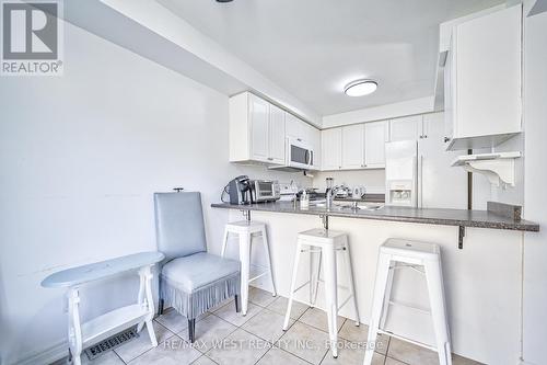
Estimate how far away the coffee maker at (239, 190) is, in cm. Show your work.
Endpoints: (240, 175), (239, 204)
Physical size ≈ 32.2 cm
Apparent size = √((240 − 239)² + (204 − 175)²) = 29 px
Focal length ≈ 210 px
Depth = focal length × physical size / apparent size = 210 × 32.2 / 29 = 233.2 cm
